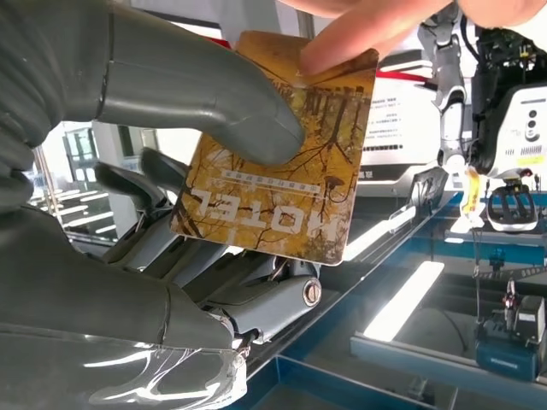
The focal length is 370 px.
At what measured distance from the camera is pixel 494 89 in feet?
5.16

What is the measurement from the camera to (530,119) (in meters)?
1.50

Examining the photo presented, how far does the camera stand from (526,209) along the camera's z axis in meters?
1.67

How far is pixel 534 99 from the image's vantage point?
148.3cm

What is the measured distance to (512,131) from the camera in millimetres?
1523
